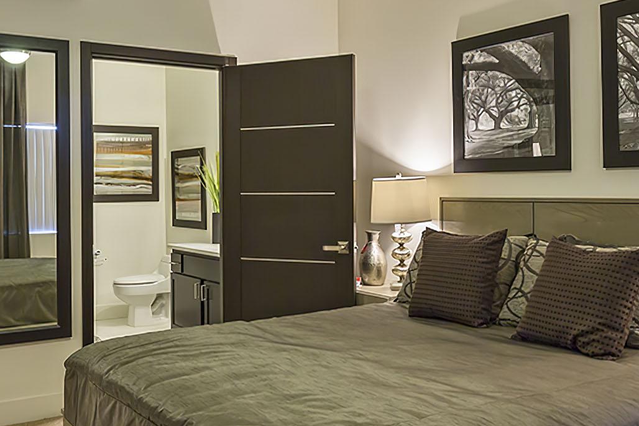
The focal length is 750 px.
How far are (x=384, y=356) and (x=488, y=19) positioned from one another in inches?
88.1

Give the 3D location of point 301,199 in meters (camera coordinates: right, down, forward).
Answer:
(-0.11, -0.09, 4.53)

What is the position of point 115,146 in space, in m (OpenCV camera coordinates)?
(-1.83, -0.60, 6.57)

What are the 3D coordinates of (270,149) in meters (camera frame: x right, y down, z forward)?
(-0.31, -0.40, 4.63)

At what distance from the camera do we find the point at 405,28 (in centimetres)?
474

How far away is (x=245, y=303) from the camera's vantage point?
15.5 feet

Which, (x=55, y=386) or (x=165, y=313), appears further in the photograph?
(x=165, y=313)

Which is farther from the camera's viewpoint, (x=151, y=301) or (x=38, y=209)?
(x=151, y=301)

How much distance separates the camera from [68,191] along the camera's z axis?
4213 millimetres

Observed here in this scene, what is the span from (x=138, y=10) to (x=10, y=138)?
1089 mm

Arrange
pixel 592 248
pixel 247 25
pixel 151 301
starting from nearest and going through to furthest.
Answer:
pixel 592 248, pixel 247 25, pixel 151 301

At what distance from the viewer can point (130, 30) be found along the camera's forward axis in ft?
14.4

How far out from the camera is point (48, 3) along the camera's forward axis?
162 inches

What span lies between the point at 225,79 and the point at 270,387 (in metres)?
2.81

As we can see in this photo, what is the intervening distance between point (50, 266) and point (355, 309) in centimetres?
178

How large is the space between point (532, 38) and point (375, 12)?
4.50ft

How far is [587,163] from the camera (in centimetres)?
372

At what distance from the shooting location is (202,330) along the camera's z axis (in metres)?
3.15

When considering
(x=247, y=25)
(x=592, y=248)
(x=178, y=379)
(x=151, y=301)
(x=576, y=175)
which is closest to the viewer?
(x=178, y=379)

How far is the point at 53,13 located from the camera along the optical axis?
413 centimetres

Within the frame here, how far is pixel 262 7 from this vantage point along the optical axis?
4.96 meters

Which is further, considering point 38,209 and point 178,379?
point 38,209

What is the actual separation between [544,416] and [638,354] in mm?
893
